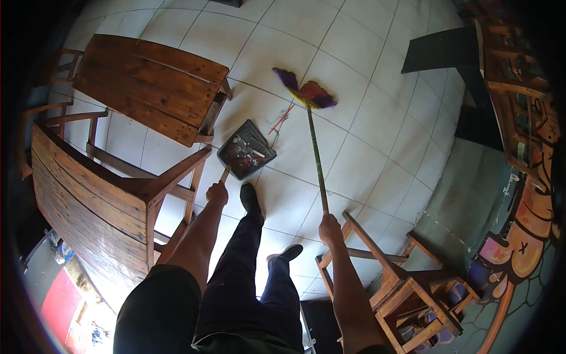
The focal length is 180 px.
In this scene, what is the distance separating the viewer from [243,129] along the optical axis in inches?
38.12

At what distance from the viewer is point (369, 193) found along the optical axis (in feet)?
4.23

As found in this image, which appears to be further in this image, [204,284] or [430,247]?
[430,247]

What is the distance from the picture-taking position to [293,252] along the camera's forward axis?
124.4 centimetres

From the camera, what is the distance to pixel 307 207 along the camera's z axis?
1.25 m

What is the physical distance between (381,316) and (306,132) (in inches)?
43.39

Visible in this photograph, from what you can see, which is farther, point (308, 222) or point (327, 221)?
point (308, 222)

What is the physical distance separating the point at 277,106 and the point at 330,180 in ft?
1.94

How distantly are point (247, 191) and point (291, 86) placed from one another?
2.143 feet

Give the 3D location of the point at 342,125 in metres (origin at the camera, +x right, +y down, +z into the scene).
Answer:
(0.339, -0.359, 1.059)

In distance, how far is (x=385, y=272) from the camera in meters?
0.72

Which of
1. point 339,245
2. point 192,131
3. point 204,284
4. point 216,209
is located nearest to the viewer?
point 204,284

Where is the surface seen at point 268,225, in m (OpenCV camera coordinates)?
(-0.135, 0.303, 1.249)

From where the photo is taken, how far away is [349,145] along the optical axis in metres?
1.13

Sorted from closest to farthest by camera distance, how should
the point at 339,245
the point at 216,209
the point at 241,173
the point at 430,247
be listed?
1. the point at 339,245
2. the point at 216,209
3. the point at 241,173
4. the point at 430,247

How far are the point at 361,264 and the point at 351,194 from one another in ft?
2.86

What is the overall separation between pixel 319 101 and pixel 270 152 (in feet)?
1.36

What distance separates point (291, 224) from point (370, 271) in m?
1.20

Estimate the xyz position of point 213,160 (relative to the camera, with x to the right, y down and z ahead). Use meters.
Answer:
(-0.442, -0.130, 1.016)

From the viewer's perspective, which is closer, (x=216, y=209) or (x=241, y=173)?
(x=216, y=209)

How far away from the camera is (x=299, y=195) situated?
120.8 centimetres

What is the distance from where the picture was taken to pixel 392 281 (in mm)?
666

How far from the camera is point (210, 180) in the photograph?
3.415 ft
